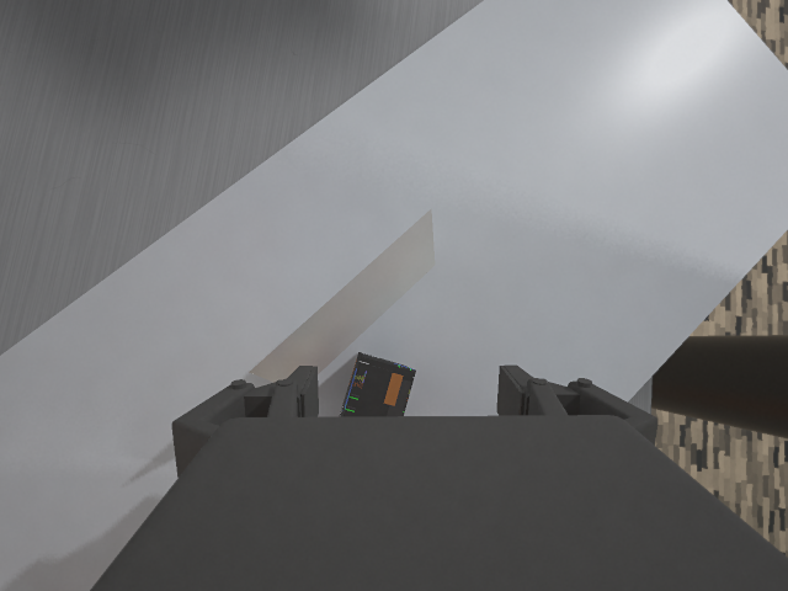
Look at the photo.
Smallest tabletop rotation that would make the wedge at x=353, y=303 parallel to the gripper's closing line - 43 degrees
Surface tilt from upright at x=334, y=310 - 21 degrees
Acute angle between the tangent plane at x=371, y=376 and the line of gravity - 90 degrees
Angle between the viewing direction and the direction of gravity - 10 degrees
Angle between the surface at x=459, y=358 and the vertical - 90 degrees
